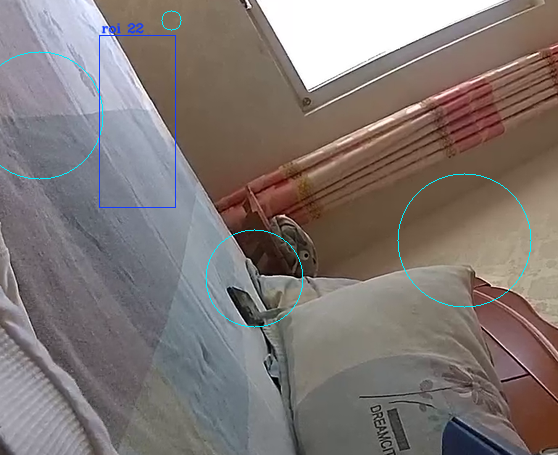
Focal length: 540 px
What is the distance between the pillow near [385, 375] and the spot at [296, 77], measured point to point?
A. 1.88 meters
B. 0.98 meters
A
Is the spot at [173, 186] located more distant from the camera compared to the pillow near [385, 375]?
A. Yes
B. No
A
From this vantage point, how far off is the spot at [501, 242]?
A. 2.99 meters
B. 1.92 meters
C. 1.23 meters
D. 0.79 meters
B
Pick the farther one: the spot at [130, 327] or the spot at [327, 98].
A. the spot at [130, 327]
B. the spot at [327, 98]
B
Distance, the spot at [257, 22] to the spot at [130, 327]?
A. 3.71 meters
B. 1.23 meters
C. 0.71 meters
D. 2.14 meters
D
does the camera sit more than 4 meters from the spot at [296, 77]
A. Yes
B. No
B
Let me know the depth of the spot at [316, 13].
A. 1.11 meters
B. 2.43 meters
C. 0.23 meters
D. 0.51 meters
B
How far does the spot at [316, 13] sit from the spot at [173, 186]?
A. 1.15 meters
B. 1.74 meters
B
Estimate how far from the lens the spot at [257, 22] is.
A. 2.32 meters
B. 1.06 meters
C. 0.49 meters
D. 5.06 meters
A
